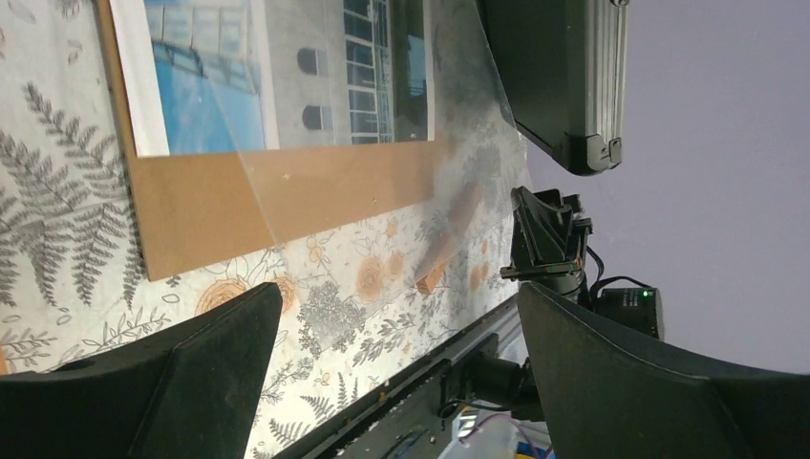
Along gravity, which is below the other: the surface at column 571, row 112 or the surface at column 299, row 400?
the surface at column 299, row 400
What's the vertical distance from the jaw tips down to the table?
around 136 mm
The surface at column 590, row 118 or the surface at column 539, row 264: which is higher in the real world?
the surface at column 590, row 118
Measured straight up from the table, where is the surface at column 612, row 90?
around 169 mm
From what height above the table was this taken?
around 213 mm
